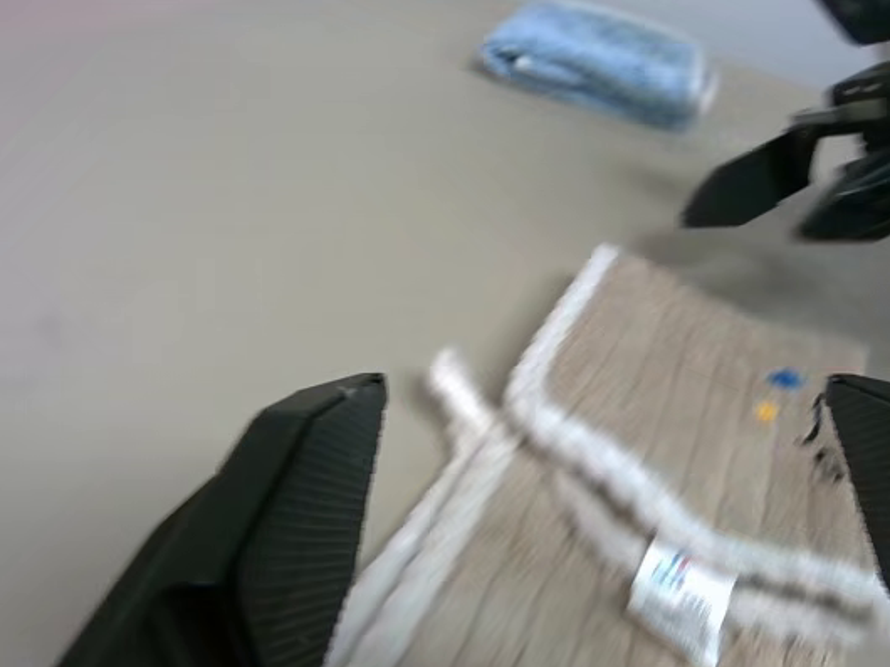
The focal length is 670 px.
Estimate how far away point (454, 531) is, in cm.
17.6
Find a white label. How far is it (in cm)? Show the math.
Position in the image: (680, 598)
Edge pixels: (634, 584), (720, 626)
Size in pixels = sqrt((720 - 634)^2 + (626 - 584)^2) = 96 px
Actual size: about 2.4 cm
Depth = focal length * actual size / size in pixels = 670 * 2.4 / 96 = 16.8 cm
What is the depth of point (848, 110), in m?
0.28
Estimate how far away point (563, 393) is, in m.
0.23
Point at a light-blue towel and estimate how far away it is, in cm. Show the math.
Position in the image: (576, 52)
Edge pixels: (497, 28), (713, 92)
Size in pixels = sqrt((713 - 497)^2 + (92 - 28)^2) = 225 px
Actual size: about 16.2 cm
Depth = focal length * actual size / size in pixels = 670 * 16.2 / 225 = 48.2 cm
